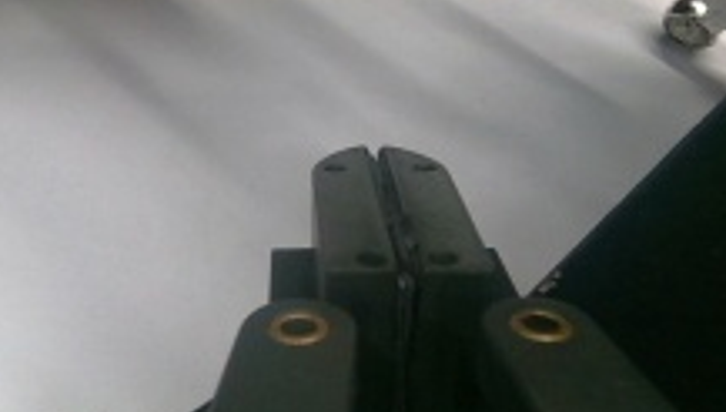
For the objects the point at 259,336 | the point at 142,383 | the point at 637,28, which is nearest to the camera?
the point at 259,336

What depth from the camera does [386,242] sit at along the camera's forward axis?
0.264ft

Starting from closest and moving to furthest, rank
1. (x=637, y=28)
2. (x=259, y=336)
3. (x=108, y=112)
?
1. (x=259, y=336)
2. (x=108, y=112)
3. (x=637, y=28)

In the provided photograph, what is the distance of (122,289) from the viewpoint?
0.396 ft

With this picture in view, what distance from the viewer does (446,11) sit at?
0.165 m

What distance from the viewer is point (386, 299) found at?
0.076 meters

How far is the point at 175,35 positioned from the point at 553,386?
0.118 meters

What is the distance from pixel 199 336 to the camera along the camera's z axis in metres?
0.118

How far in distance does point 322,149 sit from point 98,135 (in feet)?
0.142

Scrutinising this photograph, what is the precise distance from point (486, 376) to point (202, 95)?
9.5cm

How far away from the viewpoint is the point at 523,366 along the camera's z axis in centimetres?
6.4

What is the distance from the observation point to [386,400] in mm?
77

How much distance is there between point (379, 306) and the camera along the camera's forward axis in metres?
0.076

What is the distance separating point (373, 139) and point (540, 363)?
0.085m

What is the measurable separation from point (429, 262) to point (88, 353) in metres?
0.066

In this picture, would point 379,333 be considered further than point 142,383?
No

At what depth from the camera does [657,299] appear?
77mm

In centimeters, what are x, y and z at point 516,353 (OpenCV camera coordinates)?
(1.3, 1.3, 6.5)

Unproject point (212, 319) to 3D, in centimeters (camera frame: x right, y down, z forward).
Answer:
(-2.5, 1.9, 12.0)

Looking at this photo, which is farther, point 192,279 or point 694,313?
point 192,279

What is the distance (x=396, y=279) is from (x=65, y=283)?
0.228 ft

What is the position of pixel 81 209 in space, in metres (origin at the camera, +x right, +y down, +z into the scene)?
(-0.051, 0.001, 0.127)

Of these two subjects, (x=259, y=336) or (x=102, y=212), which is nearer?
(x=259, y=336)
